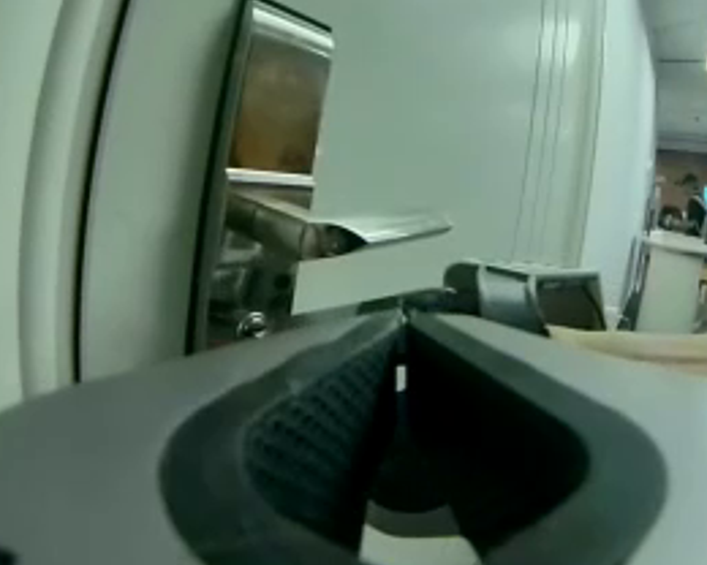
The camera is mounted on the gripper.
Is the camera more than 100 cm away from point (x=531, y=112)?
nope
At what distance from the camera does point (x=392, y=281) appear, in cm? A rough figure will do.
Approximately 38 cm.
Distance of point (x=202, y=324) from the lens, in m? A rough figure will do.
That's 0.24 m.
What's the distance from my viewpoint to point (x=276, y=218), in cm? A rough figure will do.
I'd estimate 22 cm.
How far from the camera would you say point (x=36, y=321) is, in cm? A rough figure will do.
Maybe 18 cm.
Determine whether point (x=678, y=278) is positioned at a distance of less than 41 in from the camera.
nope
